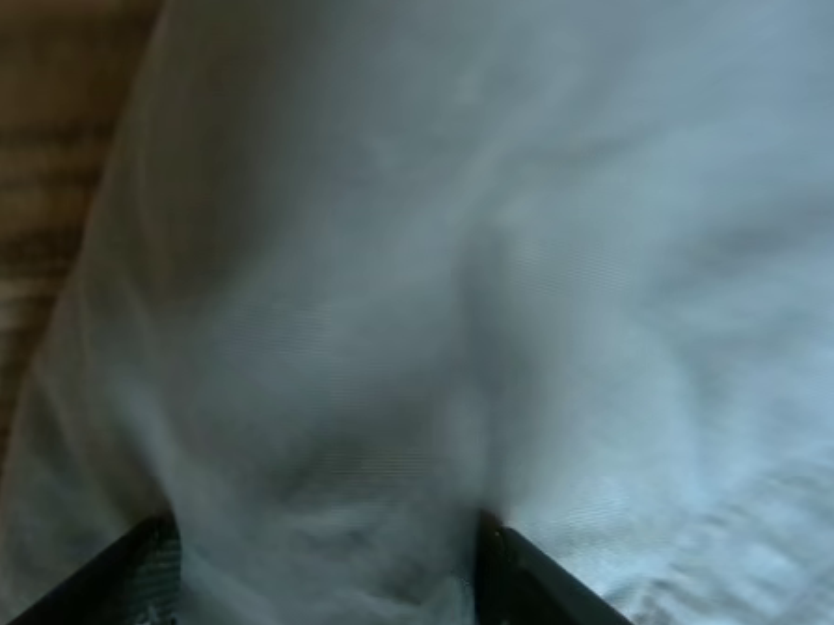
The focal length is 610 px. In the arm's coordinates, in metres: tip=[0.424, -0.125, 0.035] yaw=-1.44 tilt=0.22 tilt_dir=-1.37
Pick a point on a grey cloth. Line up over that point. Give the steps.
Grey cloth: at (503, 270)
Spot straight below the gripper: (298, 450)
Offset right in the picture ≈ 0.038 m
Offset up in the picture ≈ 0.035 m
Picture right, in the arm's axes = (cos(yaw), sin(yaw)) = (cos(-1.44), sin(-1.44)) = (0.130, -0.991)
Picture up, in the arm's axes = (-sin(yaw), cos(yaw)) = (0.991, 0.130)
Move = offset right × picture right + offset up × picture up = 0.038 × (0.130, -0.991) + 0.035 × (0.991, 0.130) = (0.040, -0.033) m
Target = tip + move = (0.424, -0.125) + (0.040, -0.033) = (0.464, -0.158) m
Length of the move = √(0.040² + (-0.033)²) = 0.052 m
Lined up before moving (within 0.02 m)? 0.052 ≥ 0.02, so no
